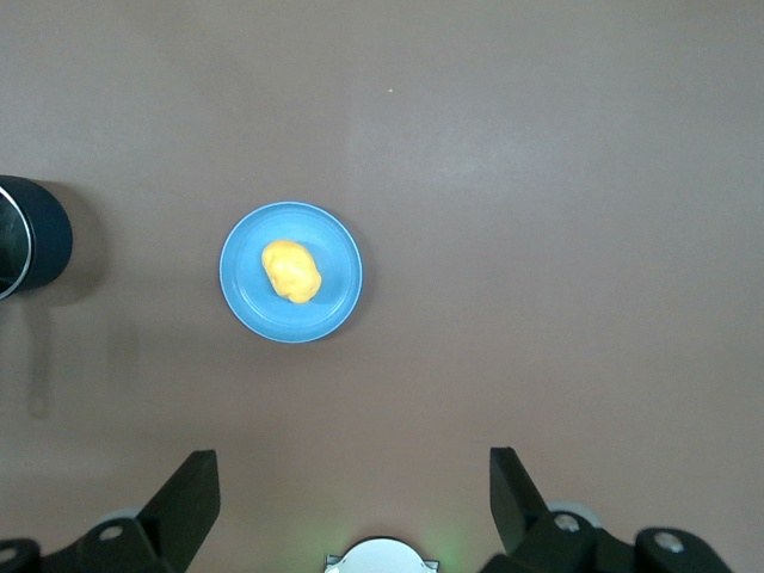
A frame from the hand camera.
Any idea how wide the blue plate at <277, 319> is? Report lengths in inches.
Around 7.8 inches across.
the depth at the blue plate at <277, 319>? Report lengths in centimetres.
The depth is 66.4 centimetres.
